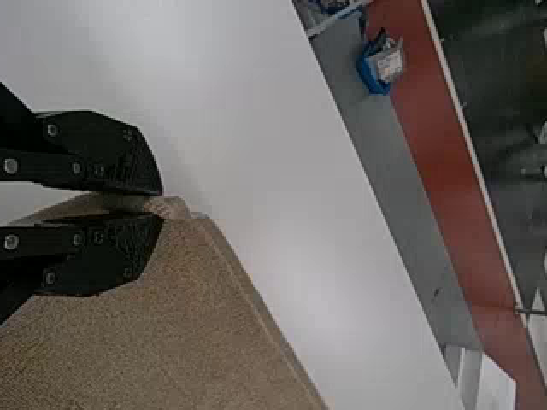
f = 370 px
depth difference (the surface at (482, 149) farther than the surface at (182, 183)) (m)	2.7
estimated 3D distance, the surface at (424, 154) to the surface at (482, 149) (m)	1.1
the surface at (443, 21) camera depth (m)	2.7
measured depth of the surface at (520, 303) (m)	3.3
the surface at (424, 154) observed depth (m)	2.3
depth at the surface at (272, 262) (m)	0.3
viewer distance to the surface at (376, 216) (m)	0.4
